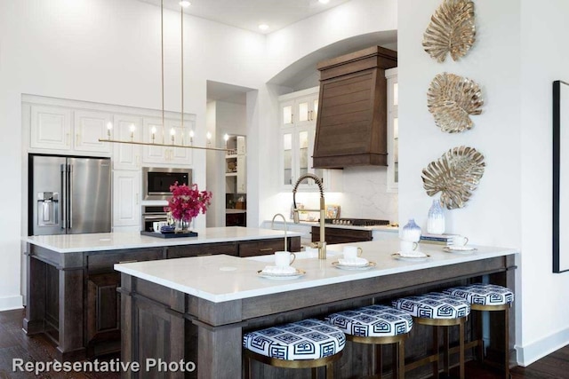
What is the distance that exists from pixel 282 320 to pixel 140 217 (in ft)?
13.6

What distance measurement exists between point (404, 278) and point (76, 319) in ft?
7.80

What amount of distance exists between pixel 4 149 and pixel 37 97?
2.32 ft

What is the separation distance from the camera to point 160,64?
6.22m

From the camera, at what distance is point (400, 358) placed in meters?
2.44

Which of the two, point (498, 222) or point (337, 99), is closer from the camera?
point (498, 222)

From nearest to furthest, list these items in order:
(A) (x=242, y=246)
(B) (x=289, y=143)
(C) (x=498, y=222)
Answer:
(C) (x=498, y=222) < (A) (x=242, y=246) < (B) (x=289, y=143)

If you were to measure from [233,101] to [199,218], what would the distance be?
104 inches

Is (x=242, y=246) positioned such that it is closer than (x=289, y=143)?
Yes

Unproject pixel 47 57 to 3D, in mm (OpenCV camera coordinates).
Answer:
(-2669, -1492, 5336)

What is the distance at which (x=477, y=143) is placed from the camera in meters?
3.58

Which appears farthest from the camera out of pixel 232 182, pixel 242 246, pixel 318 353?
pixel 232 182

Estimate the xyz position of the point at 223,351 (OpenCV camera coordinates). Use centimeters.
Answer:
(-24, 65, 189)

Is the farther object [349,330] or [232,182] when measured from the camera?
[232,182]

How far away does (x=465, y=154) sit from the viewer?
11.9 ft

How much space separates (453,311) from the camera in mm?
2686

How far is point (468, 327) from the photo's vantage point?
11.6 feet

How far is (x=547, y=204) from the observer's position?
3.60 m

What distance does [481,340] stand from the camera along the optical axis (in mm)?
3389

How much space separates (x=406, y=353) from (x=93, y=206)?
4.05 metres

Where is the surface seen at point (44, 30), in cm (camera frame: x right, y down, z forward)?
(-270, -178, 531)

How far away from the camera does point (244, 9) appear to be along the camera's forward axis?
6332 millimetres

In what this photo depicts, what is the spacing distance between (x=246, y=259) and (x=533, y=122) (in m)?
2.32
